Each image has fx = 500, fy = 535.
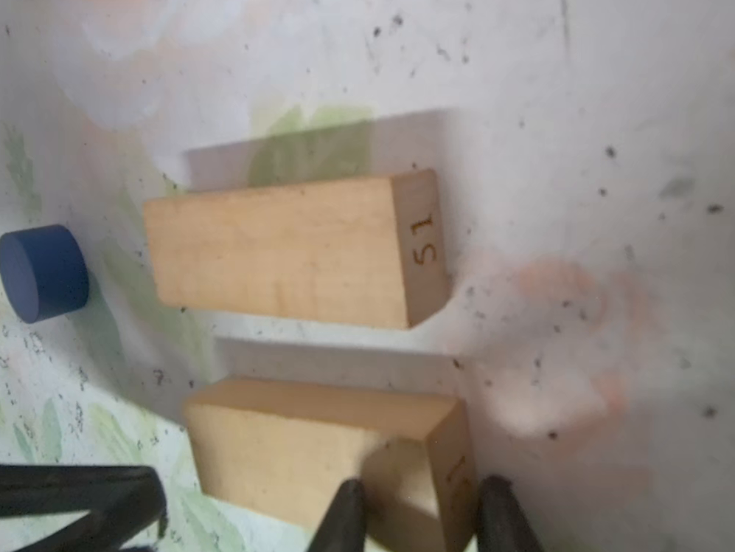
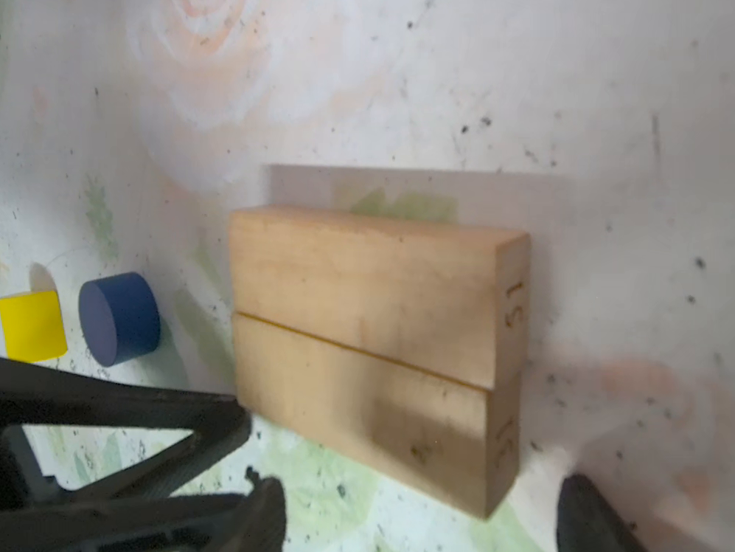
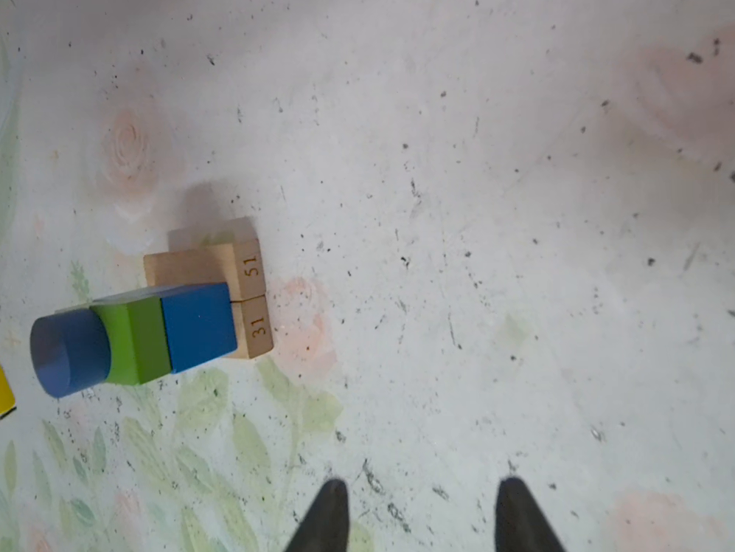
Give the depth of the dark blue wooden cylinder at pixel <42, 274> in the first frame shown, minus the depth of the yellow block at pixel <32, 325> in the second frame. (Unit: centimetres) -7.1 cm
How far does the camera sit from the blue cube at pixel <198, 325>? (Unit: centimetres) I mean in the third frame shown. ~21.1 cm
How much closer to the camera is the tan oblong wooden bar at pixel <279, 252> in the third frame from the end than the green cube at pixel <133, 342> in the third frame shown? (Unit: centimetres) 9.4 cm
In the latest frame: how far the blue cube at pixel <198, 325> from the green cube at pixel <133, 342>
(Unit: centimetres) ~2.6 cm
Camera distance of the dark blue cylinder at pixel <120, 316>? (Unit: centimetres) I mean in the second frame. ~17.1 cm
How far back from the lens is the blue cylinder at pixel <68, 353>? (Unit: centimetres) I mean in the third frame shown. ~18.5 cm
